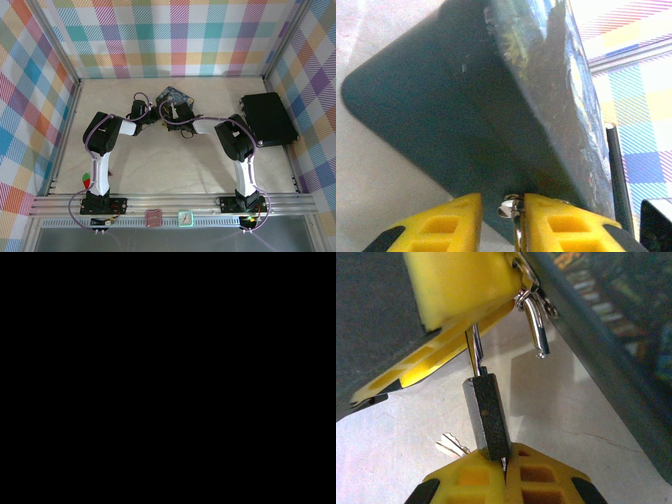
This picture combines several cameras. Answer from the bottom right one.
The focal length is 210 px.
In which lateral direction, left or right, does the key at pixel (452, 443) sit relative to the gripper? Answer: left
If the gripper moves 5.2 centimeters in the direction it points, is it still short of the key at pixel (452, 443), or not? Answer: no
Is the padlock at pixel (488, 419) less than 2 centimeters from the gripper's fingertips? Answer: no
